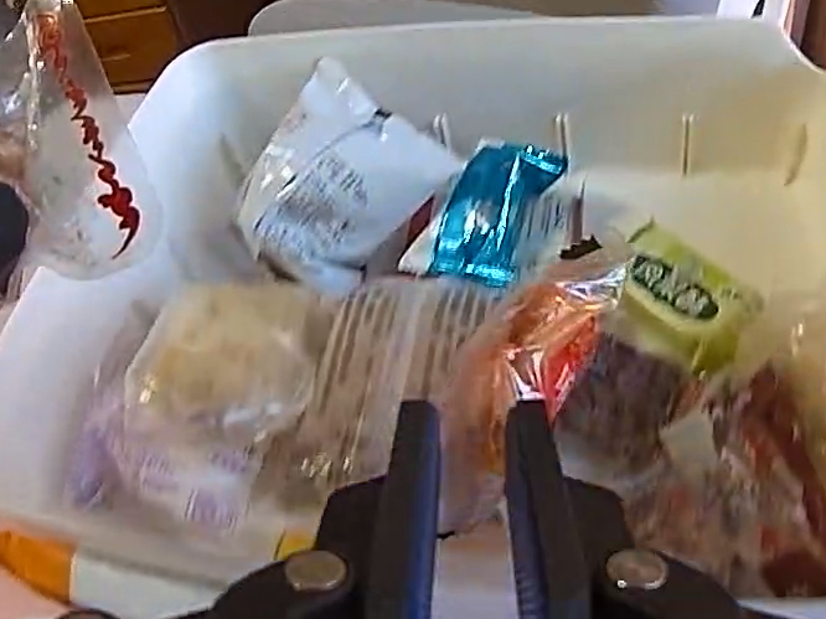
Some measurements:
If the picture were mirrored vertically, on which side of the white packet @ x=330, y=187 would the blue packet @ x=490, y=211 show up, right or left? right
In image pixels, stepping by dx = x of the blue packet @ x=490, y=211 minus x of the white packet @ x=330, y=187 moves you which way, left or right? right
